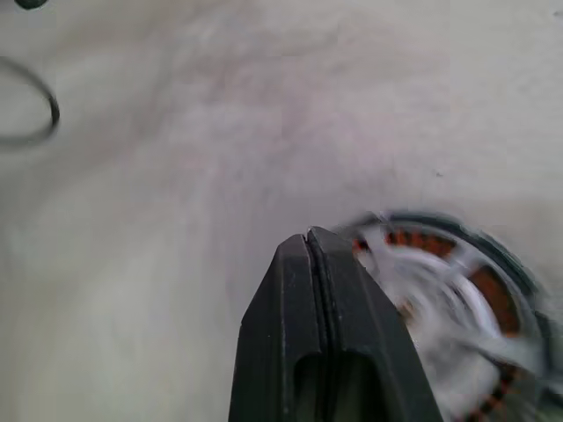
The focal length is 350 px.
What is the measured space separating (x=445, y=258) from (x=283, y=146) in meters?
0.126

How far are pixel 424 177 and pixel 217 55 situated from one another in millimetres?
206

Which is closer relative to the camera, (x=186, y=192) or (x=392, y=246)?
(x=392, y=246)

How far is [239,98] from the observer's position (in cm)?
25.9

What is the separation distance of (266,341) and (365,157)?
163 millimetres

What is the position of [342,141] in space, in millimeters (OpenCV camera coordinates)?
(41, -44, 216)

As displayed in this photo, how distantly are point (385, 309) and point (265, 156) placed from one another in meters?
0.167

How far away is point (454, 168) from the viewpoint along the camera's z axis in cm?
18.8

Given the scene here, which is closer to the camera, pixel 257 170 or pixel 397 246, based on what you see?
pixel 397 246

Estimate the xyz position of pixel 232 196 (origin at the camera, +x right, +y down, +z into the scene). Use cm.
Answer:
(-2.7, -0.9, 20.9)

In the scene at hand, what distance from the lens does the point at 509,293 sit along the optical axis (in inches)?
5.23

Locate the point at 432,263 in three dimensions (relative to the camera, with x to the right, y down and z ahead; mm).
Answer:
(59, 20, 131)

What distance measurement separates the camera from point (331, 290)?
0.067 meters

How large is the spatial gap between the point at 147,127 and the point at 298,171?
0.129 meters

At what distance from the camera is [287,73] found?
26.4cm

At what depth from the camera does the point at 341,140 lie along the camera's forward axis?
8.50 inches

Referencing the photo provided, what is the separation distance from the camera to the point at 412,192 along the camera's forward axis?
18.5cm

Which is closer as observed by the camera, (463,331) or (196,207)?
(463,331)

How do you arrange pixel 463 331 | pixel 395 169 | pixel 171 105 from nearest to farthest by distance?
1. pixel 463 331
2. pixel 395 169
3. pixel 171 105

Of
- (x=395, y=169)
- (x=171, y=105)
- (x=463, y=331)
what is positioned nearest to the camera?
(x=463, y=331)

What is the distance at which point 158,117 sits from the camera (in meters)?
0.267

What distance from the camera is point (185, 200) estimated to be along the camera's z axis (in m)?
0.216
